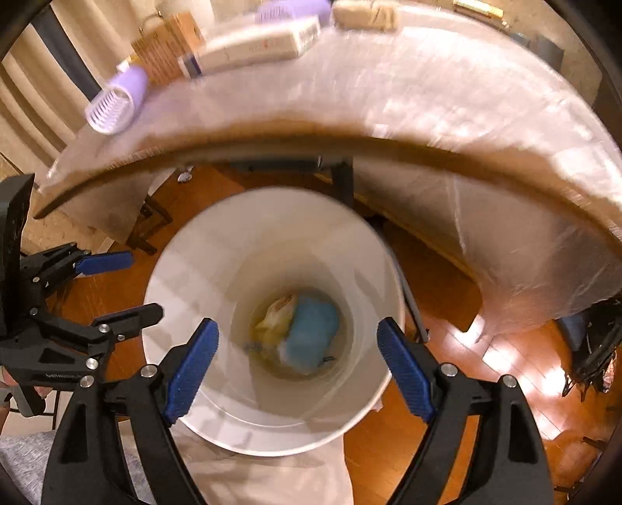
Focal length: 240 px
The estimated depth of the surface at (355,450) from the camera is 70.4 centimeters.
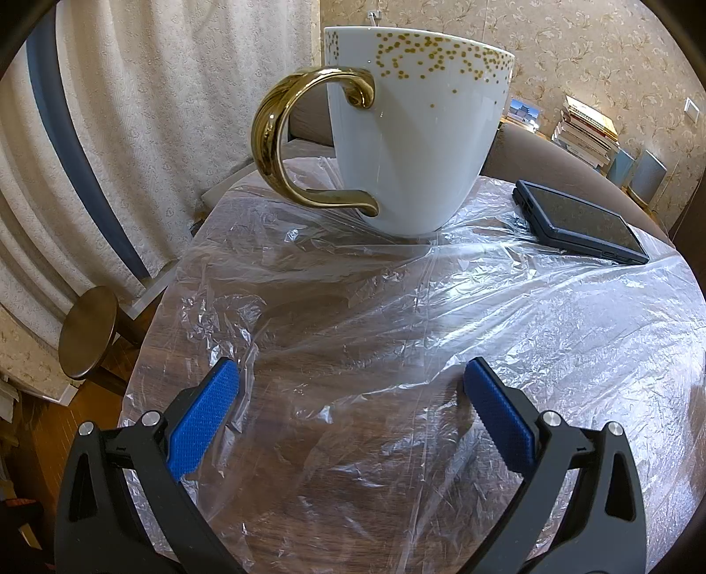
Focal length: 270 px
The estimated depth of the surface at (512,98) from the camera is 76.9 centimeters.
